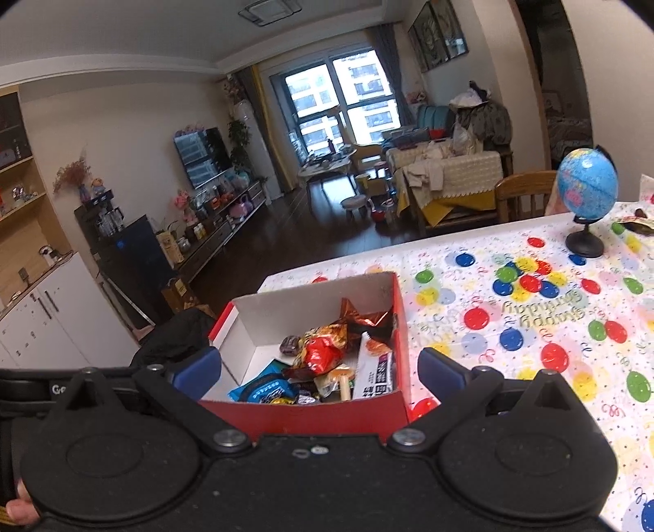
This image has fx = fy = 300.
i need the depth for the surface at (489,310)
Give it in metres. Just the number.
0.432
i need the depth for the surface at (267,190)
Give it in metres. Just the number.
4.698
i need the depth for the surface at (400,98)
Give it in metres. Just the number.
4.020
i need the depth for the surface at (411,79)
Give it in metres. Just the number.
3.762
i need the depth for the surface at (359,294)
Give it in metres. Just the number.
0.453
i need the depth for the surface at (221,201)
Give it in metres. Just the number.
3.489
